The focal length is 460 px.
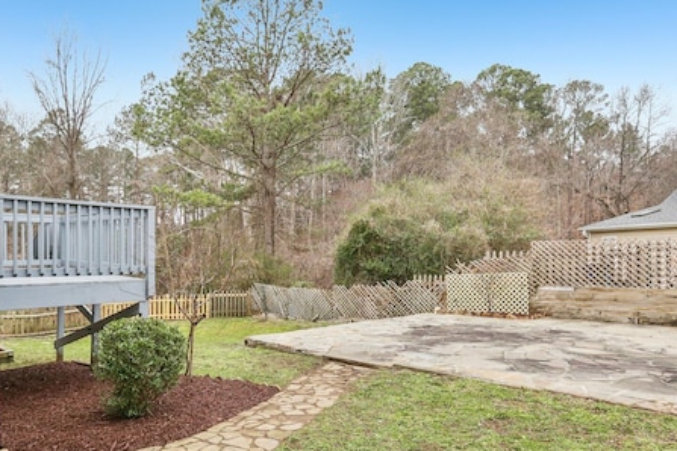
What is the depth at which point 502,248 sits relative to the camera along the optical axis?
44.8 feet

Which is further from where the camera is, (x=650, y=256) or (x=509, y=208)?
(x=509, y=208)

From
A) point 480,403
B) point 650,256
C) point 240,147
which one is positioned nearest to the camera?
point 480,403

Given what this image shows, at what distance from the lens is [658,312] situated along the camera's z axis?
9.55 m

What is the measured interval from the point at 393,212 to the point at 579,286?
5041mm

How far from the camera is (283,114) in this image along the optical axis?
14695 mm

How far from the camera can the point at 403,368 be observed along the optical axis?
17.8ft

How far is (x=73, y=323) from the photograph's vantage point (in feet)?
40.6

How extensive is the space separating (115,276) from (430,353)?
13.6 feet

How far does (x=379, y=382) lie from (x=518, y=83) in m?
25.1

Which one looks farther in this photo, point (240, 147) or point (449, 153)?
point (449, 153)

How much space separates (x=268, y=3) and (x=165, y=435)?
15.7 metres

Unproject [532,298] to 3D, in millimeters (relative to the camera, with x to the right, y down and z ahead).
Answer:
(4469, 1739, 11090)

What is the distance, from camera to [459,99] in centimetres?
2532

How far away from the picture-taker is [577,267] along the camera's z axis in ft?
36.2

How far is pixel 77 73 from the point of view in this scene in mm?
14903

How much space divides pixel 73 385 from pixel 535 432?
4.65m

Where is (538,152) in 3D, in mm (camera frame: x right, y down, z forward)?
(10105, -3669, 24989)

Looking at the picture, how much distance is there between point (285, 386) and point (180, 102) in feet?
44.0

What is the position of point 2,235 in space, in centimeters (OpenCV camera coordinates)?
(-316, 9, 409)

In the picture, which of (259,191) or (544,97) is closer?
(259,191)

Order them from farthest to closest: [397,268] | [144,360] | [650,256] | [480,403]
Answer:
[397,268] → [650,256] → [480,403] → [144,360]

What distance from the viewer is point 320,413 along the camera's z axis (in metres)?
3.94
